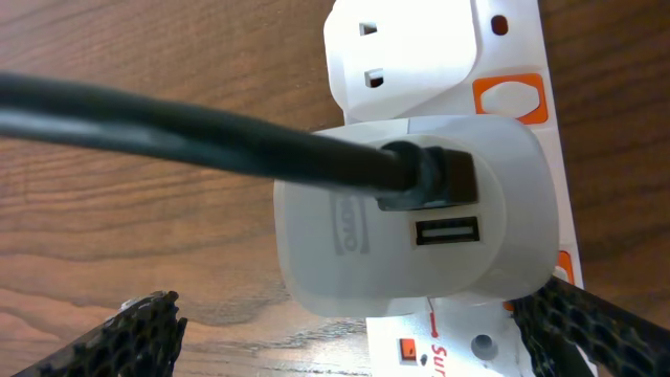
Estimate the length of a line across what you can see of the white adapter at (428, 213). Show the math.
Actual span ≈ 6.6 cm
Edges: (277, 229), (555, 200)
Span in pixels = √((555 − 277)² + (229 − 200)²) = 280 px
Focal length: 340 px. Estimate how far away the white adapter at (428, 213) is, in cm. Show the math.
Depth = focal length × actual span ÷ span in pixels = 340 × 6.6 ÷ 280 = 8.0 cm
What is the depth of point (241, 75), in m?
0.16
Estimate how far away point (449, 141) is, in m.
0.07
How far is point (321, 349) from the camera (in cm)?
14.6
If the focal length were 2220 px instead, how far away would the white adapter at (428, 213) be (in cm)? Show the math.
Depth = focal length × actual span ÷ span in pixels = 2220 × 6.6 ÷ 280 = 52.3 cm
